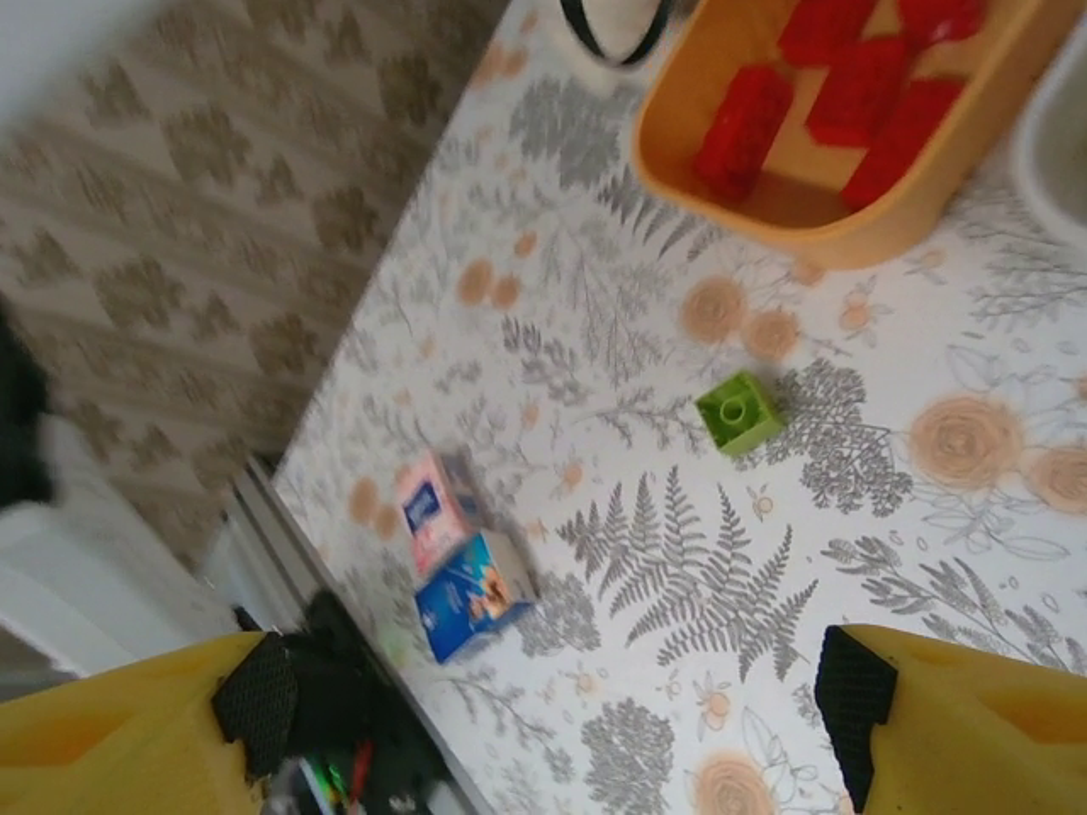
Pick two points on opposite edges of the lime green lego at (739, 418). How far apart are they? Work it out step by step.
Actual span ≈ 3.5 cm
Edge pixels: (719, 386), (757, 445)
Span in pixels = √((757 − 719)² + (445 − 386)²) = 70 px
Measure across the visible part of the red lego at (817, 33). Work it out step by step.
Actual span ≈ 4.0 cm
Edge pixels: (782, 33), (860, 33)
Span in pixels = 860 − 782 = 78 px
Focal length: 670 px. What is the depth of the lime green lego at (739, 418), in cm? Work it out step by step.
Distance from the camera = focal length × actual span ÷ span in pixels = 670 × 3.5 ÷ 70 = 33.5 cm
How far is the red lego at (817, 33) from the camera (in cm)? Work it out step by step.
Distance from the camera = focal length × actual span ÷ span in pixels = 670 × 4.0 ÷ 78 = 34.4 cm
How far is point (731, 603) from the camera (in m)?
0.331
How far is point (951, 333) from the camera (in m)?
0.296
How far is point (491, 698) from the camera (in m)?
0.413
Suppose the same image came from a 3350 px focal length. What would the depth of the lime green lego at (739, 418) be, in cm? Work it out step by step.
Distance from the camera = focal length × actual span ÷ span in pixels = 3350 × 3.5 ÷ 70 = 167.5 cm
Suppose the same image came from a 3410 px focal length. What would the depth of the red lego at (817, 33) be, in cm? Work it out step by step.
Distance from the camera = focal length × actual span ÷ span in pixels = 3410 × 4.0 ÷ 78 = 174.9 cm
